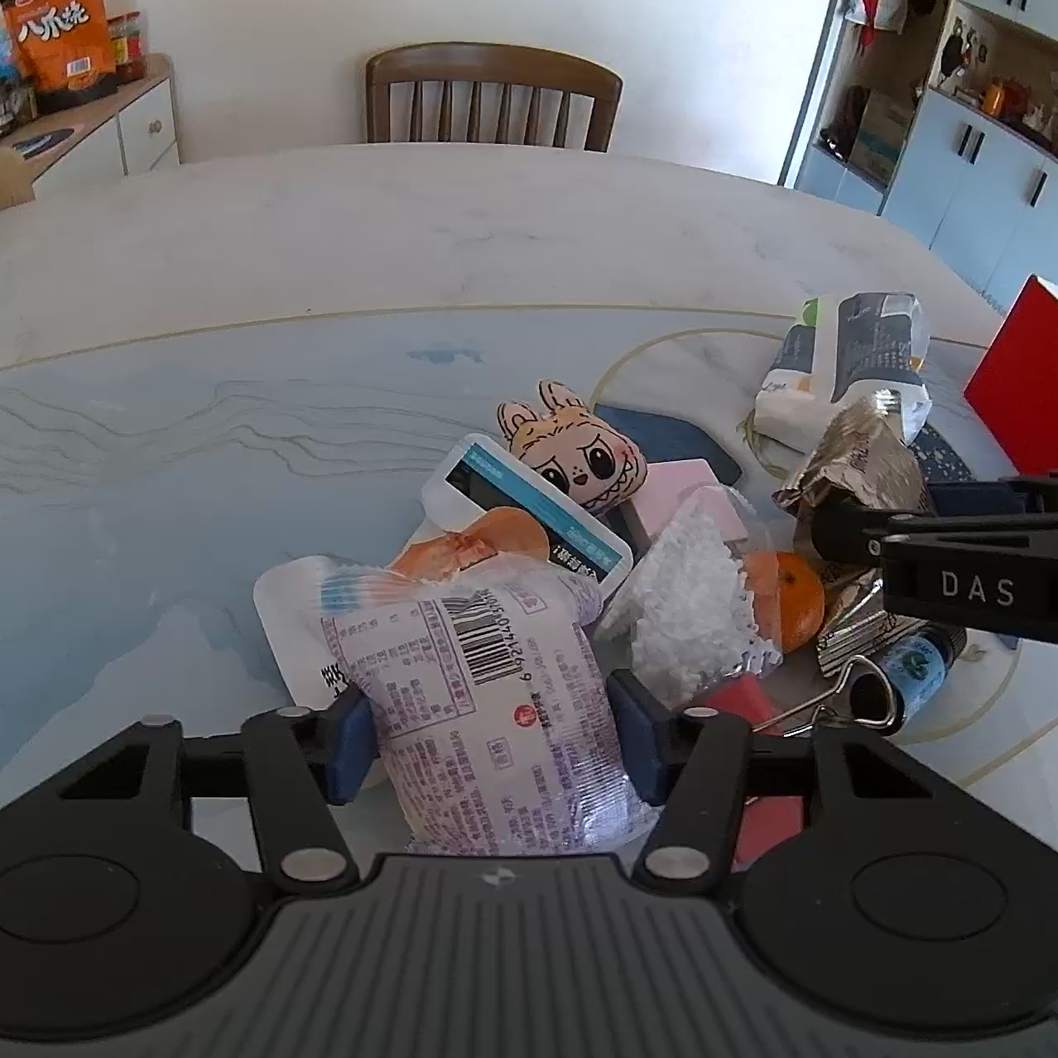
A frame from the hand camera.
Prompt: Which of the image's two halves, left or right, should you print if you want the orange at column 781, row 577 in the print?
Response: Right.

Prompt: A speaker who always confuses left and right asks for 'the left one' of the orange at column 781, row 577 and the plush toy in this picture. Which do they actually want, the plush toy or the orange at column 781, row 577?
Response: The orange.

